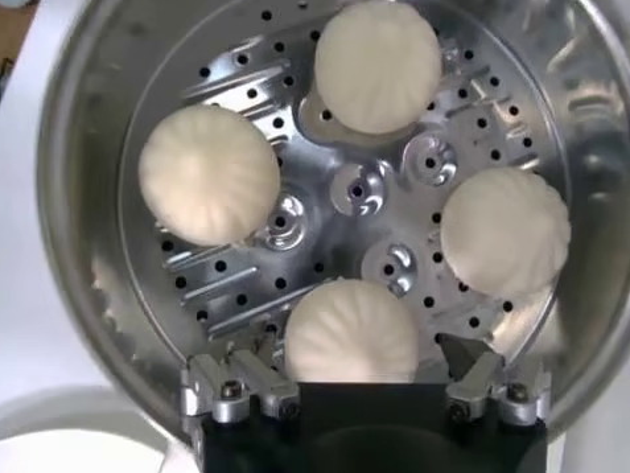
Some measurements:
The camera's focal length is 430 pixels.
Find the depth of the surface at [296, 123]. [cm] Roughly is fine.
It's roughly 27 centimeters from the lens.
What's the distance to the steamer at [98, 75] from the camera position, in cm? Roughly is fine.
I'd estimate 22 centimeters.
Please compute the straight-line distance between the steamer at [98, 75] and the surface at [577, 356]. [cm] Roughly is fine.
~27 centimeters
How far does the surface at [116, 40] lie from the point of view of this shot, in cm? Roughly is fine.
Around 22 centimeters.
